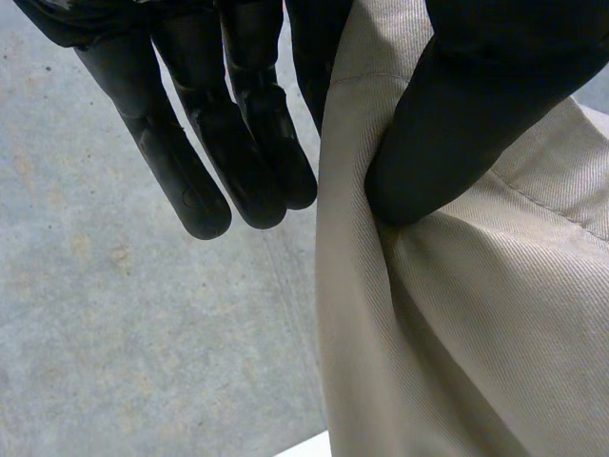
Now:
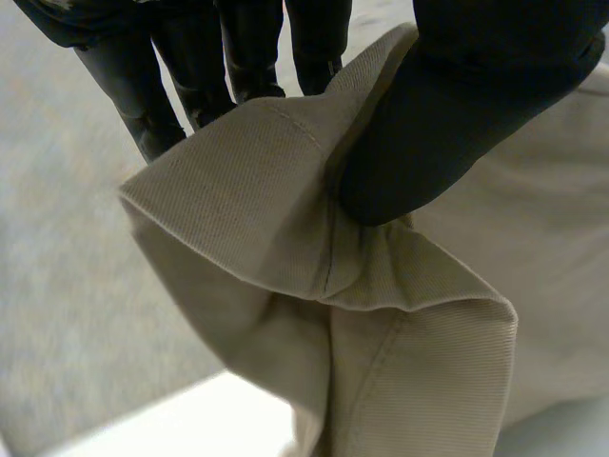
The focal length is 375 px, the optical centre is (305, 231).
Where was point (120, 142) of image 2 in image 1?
[123, 219]
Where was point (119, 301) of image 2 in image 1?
[108, 394]
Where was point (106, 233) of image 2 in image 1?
[100, 317]
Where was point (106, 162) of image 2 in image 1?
[107, 240]
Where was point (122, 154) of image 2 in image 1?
[124, 232]
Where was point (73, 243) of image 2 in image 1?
[64, 327]
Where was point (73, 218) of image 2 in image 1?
[67, 300]
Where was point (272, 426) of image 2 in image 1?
out of view
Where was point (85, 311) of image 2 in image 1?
[69, 406]
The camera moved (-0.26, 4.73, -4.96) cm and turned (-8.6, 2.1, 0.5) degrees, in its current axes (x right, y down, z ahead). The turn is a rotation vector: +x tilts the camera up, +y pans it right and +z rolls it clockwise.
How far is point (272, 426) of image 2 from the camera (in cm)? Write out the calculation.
Match in image 1: out of view, so can't triangulate
Estimated depth ≈ 53.4 cm
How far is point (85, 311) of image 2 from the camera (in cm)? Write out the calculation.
Match in image 1: (69, 406)
Lens distortion: small
Without the rotation = (69, 406) rotated by (8.6, -2.1, -0.5) degrees = (65, 347)
Disparity in y = 347 − 311 = 36 px
Pixels from centre = 347 − 231 = 116 px
Depth = (focal length × move down − pixels from centre × move ahead) ÷ disparity = (375 × 4.73 − 116 × (-4.96)) ÷ 36 = (1773.75 − (-575.36)) ÷ 36 = 2349.11 ÷ 36 = 65.3 cm
